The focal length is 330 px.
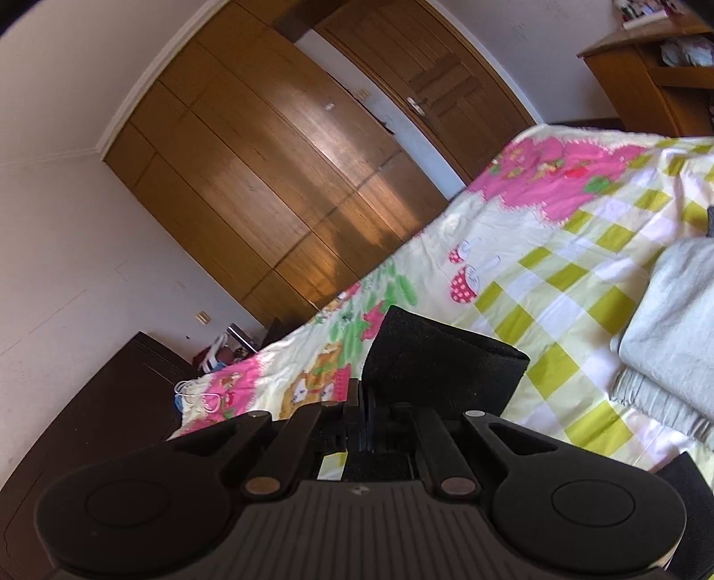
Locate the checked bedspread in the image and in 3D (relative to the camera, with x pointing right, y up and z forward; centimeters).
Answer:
(558, 250), at (33.9, 9.6, 48.5)

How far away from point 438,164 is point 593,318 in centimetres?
253.4

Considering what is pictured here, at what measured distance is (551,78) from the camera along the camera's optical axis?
1.683m

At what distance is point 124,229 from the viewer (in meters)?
1.904

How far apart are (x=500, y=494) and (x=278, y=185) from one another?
93.26 inches

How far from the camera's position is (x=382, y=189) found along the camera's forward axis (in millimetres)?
2170

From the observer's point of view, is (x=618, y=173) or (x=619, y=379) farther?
(x=618, y=173)

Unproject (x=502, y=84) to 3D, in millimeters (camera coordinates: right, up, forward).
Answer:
(1265, 1948, 2229)

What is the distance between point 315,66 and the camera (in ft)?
5.961

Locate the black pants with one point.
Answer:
(442, 362)

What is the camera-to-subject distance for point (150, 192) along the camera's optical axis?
2173 millimetres

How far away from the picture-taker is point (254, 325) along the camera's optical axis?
100.54 inches

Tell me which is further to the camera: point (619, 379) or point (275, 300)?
point (275, 300)

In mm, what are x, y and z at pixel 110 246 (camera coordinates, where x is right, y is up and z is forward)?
(-1611, 400, 1702)

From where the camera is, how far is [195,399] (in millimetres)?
1355

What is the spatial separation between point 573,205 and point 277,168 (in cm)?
200.8

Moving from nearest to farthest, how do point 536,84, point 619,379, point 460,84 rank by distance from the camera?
point 619,379
point 536,84
point 460,84

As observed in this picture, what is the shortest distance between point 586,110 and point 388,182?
1589 mm

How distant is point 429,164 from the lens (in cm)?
254.2
